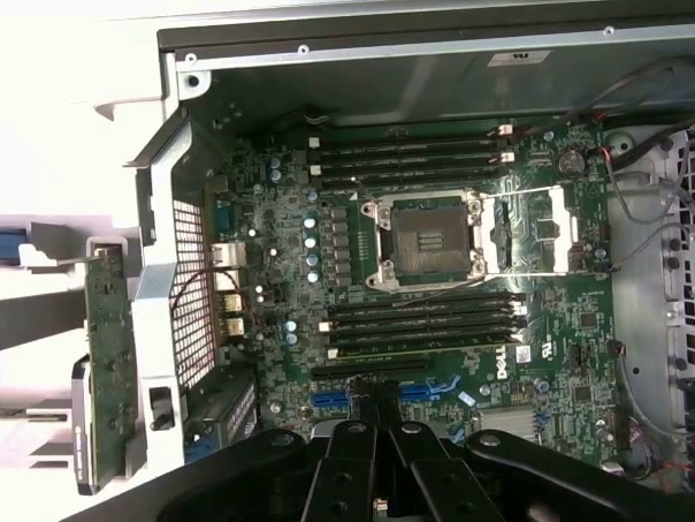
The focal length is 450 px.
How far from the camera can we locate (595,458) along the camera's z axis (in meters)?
0.358

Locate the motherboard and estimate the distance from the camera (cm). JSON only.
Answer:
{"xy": [281, 279], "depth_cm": 35.0}

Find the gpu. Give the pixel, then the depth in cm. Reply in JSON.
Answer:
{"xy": [108, 360], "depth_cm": 30.6}

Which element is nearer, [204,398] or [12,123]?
[204,398]

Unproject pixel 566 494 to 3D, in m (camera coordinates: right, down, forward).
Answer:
(0.041, 0.044, 0.084)

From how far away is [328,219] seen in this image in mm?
348

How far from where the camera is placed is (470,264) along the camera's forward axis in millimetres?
349

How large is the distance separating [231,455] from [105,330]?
0.251 metres

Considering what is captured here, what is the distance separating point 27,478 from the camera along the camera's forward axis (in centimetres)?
37.0

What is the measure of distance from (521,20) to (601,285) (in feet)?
0.764

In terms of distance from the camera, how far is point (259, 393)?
1.158 feet

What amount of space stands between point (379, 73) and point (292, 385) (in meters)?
0.235

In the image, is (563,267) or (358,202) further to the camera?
(358,202)

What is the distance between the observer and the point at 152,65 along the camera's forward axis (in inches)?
7.75

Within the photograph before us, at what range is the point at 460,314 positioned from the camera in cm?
35.0

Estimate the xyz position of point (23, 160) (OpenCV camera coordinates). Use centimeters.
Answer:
(-26.3, -8.1, 36.5)

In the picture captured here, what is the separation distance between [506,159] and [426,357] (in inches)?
6.36

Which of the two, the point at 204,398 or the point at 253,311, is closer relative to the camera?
the point at 204,398

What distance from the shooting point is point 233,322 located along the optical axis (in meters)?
0.336
